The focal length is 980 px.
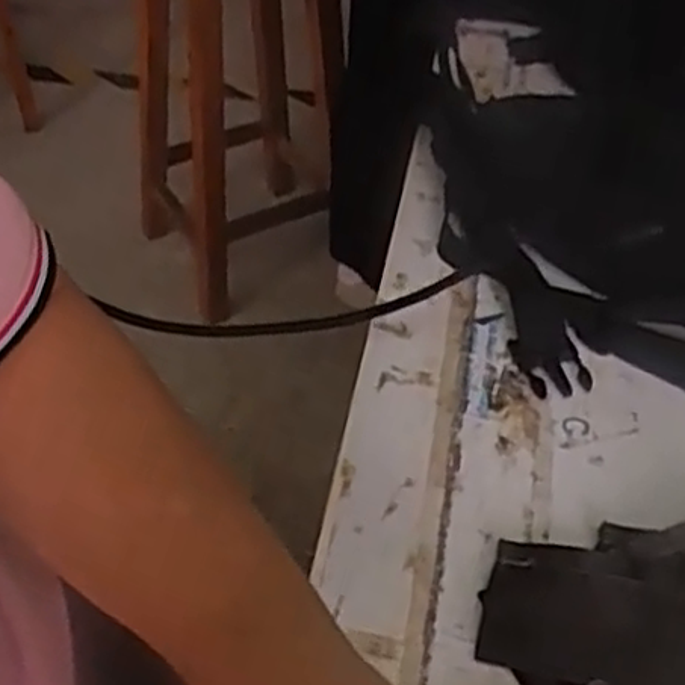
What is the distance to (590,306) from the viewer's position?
0.516 m

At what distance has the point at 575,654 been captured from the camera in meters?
0.375

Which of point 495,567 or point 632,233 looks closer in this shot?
point 495,567

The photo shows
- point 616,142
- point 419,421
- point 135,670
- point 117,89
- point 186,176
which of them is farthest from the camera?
point 117,89

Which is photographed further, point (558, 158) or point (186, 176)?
point (186, 176)

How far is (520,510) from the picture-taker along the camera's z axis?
437 mm

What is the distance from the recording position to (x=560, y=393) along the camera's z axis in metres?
0.478

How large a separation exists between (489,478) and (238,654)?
0.231 meters

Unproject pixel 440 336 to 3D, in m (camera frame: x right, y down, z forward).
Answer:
(0.050, -0.003, 0.511)

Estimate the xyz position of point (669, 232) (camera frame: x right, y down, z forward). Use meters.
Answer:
(0.161, -0.054, 0.500)

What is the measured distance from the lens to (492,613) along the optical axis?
393 millimetres

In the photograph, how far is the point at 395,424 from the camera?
472mm

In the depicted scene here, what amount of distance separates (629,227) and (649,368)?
7.3 cm

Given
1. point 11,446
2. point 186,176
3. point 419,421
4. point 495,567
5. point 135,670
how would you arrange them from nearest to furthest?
point 11,446
point 495,567
point 419,421
point 135,670
point 186,176

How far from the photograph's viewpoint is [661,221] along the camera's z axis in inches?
19.78

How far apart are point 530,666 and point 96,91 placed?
2.125 meters

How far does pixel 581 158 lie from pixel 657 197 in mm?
46

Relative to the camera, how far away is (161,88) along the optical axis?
4.984ft

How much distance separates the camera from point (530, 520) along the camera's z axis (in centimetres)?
43.3

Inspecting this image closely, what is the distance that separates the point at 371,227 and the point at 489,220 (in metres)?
1.020

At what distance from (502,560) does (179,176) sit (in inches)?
56.86

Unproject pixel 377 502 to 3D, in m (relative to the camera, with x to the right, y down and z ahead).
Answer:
(0.015, 0.072, 0.440)

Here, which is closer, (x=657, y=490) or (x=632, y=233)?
(x=657, y=490)
